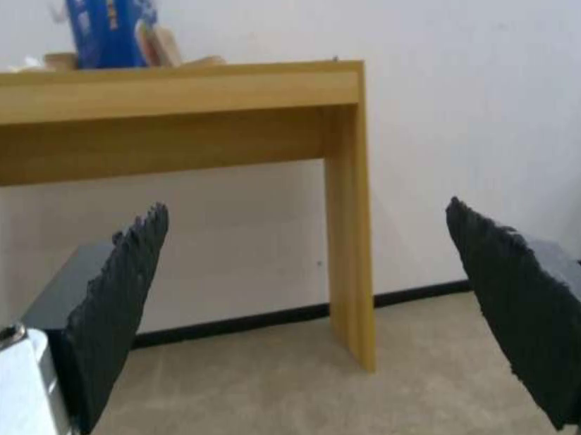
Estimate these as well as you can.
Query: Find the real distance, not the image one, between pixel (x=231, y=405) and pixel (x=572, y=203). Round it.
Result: Approx. 1.9m
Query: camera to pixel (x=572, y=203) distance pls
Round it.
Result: Approx. 1.8m
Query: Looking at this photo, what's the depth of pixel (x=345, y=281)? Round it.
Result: Approx. 1.3m
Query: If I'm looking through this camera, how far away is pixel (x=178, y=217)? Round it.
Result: Approx. 1.5m
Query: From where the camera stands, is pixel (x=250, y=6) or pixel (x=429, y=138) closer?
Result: Pixel (x=250, y=6)
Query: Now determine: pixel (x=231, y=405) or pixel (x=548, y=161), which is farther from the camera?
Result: Pixel (x=548, y=161)
